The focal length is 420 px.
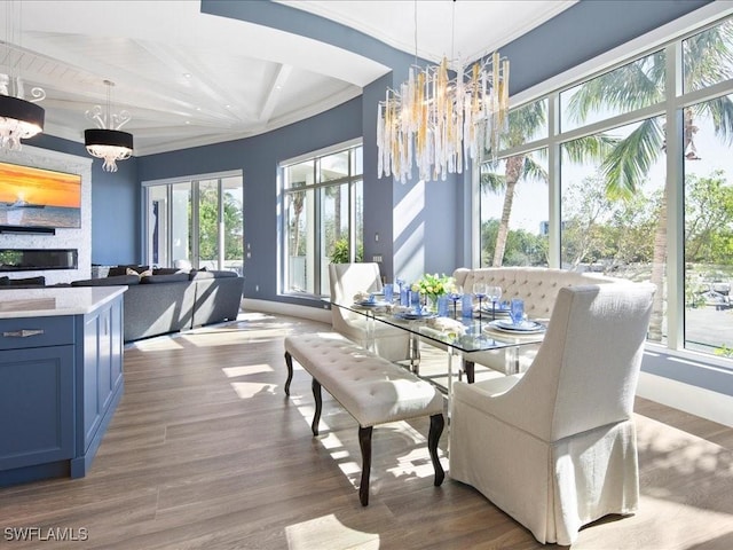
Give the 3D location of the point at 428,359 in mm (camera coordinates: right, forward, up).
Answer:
(704, 4699, -949)

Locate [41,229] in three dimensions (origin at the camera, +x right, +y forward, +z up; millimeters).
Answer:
(-6148, 7895, 857)

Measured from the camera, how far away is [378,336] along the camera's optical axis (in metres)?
4.08

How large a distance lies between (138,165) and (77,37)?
553cm

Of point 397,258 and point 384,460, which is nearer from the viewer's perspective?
point 384,460

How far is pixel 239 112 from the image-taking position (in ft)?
25.1

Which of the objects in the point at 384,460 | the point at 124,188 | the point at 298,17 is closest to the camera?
the point at 384,460

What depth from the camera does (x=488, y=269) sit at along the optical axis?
15.2 ft

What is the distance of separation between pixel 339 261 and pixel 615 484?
5797 mm

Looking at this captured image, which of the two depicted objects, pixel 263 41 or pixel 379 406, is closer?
pixel 379 406

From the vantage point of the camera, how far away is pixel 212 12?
415 cm

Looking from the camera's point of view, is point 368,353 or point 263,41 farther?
point 263,41

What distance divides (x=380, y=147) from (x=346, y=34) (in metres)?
1.90

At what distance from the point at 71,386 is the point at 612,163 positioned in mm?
4715

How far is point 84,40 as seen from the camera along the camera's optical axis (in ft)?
16.9

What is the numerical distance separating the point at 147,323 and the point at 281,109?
4501mm

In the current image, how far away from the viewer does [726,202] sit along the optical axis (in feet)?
10.6

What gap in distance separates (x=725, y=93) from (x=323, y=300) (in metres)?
5.66

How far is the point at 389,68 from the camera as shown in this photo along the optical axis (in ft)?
17.5

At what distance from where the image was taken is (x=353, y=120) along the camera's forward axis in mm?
6617

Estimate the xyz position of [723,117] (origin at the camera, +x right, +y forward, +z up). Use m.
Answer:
(2.75, 3.22, 1.22)

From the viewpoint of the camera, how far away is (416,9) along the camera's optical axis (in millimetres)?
4531

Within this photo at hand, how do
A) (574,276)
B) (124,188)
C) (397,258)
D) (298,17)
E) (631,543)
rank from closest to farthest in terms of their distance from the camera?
(631,543), (574,276), (298,17), (397,258), (124,188)
